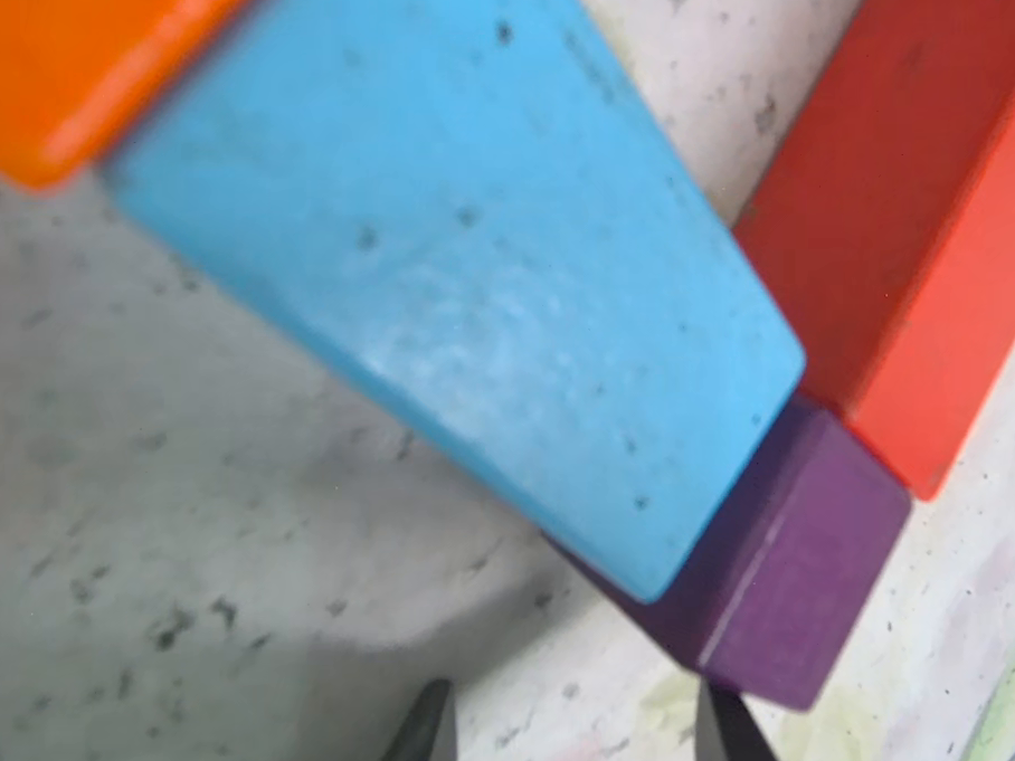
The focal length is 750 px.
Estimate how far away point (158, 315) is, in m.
0.066
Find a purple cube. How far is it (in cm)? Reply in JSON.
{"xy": [752, 616], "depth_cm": 8.1}
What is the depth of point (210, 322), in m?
0.069
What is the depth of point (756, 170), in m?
0.108
